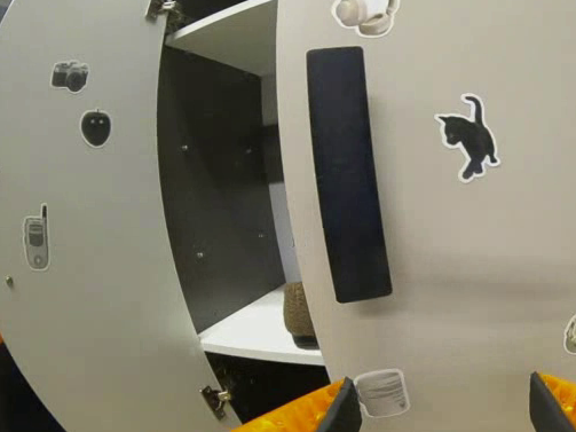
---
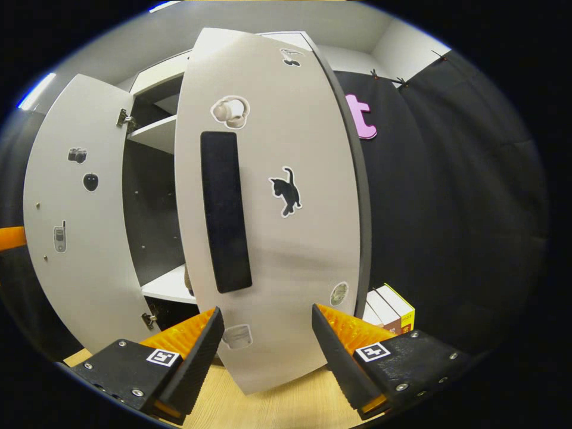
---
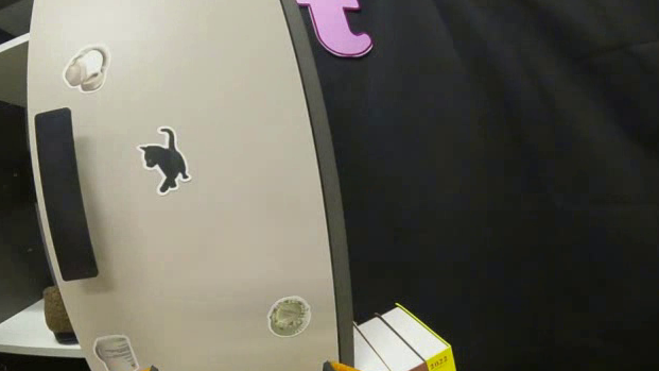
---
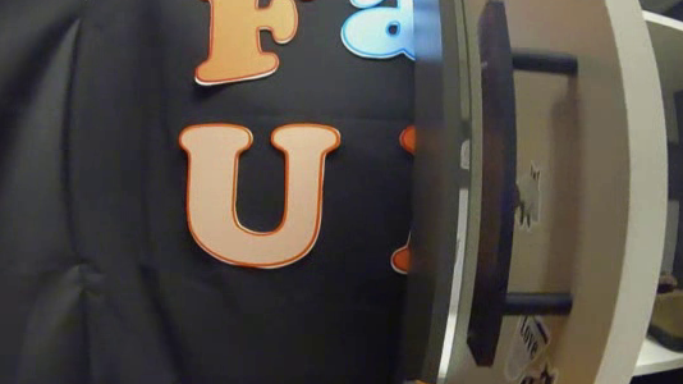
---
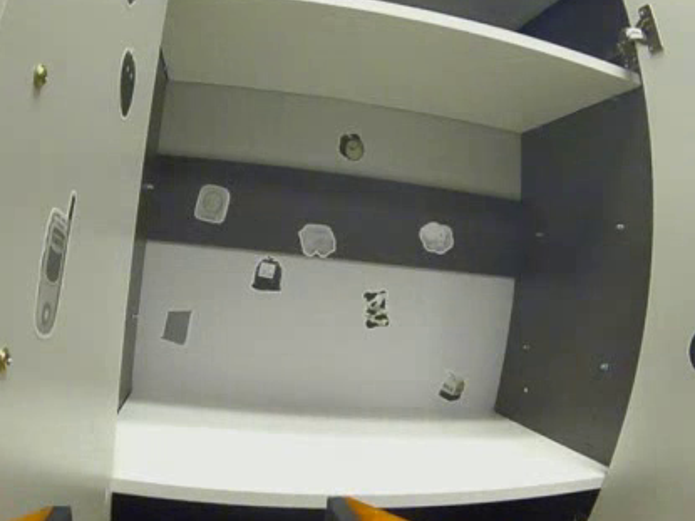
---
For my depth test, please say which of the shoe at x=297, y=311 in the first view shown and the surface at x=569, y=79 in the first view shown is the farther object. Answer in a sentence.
Ranking the shoe at x=297, y=311 in the first view shown and the surface at x=569, y=79 in the first view shown by depth, the farther comes out as the shoe at x=297, y=311 in the first view shown.
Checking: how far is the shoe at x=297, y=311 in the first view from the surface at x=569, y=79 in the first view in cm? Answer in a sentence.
Measured in 3D, the distance from the shoe at x=297, y=311 in the first view to the surface at x=569, y=79 in the first view is 37.0 centimeters.
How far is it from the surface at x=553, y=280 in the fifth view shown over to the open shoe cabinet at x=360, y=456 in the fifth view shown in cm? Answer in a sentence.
Between the surface at x=553, y=280 in the fifth view shown and the open shoe cabinet at x=360, y=456 in the fifth view shown, the distance is 35.8 centimeters.
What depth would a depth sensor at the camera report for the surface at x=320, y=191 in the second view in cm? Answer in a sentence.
Relative to the camera, the surface at x=320, y=191 in the second view sits at a depth of 24.0 centimeters.
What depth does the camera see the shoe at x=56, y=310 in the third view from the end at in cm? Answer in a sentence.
The camera sees the shoe at x=56, y=310 in the third view from the end at a depth of 27.7 centimeters.
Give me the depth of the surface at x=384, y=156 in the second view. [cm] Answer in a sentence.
The surface at x=384, y=156 in the second view is at a depth of 73.4 centimeters.
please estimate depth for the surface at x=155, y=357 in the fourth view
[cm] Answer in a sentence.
Relative to the camera, the surface at x=155, y=357 in the fourth view sits at a depth of 71.1 centimeters.
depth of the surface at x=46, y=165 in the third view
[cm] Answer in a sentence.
The surface at x=46, y=165 in the third view appears at a camera distance of 17.4 centimeters.
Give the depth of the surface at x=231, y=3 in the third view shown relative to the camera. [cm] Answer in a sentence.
Seen from the camera, the surface at x=231, y=3 in the third view shown lies at a depth of 28.2 centimeters.
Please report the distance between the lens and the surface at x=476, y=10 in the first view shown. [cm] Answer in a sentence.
The surface at x=476, y=10 in the first view shown has a depth from the camera of 19.7 centimeters.
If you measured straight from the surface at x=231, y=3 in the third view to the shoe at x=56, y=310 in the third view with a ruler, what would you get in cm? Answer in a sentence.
The shoe at x=56, y=310 in the third view lies at a distance from the surface at x=231, y=3 in the third view of about 44.1 centimeters.
